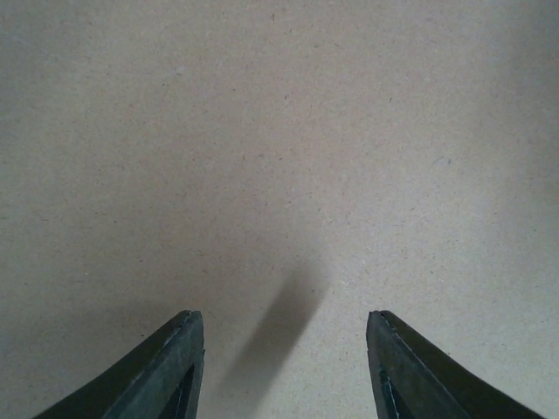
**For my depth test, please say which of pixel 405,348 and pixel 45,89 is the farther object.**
pixel 45,89

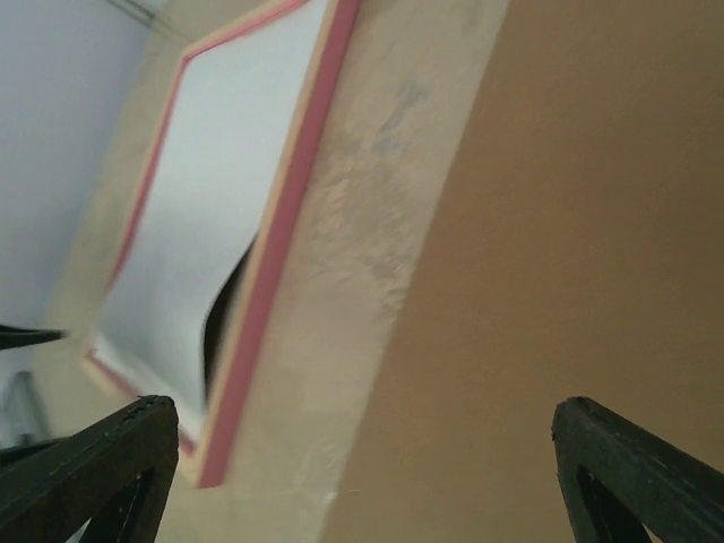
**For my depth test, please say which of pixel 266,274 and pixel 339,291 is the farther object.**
pixel 266,274

